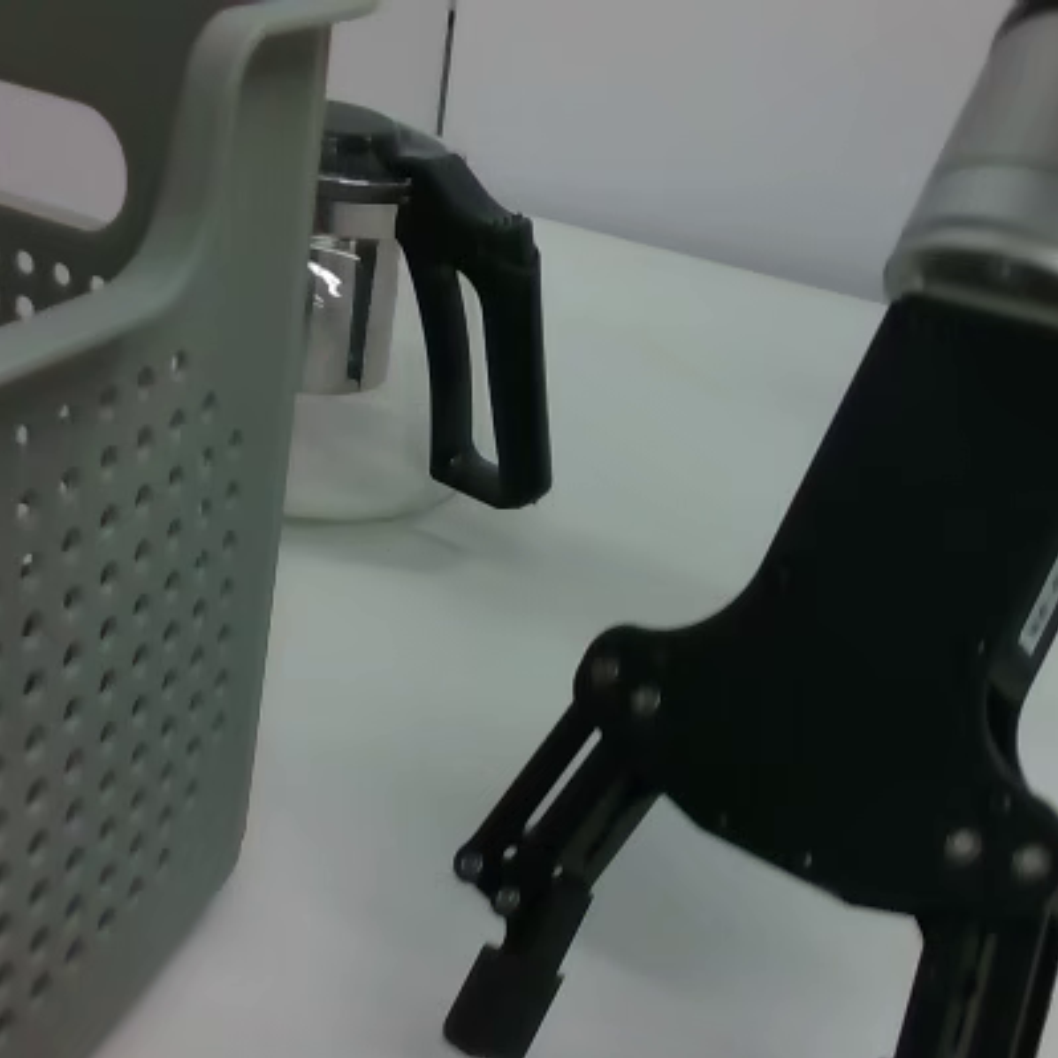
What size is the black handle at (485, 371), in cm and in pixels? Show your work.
Physical size ~ 10.8 cm
Edge pixels: (456, 158), (505, 507)
Apparent size = sqrt((505 - 456)**2 + (507 - 158)**2) = 352 px
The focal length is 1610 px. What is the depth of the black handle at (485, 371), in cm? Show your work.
Distance from the camera = focal length * physical size / apparent size = 1610 * 10.8 / 352 = 49.4 cm
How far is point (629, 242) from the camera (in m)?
0.88
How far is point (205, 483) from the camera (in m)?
0.29
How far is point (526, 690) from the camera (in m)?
0.46
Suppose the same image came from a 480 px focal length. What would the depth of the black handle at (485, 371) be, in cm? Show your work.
Distance from the camera = focal length * physical size / apparent size = 480 * 10.8 / 352 = 14.7 cm
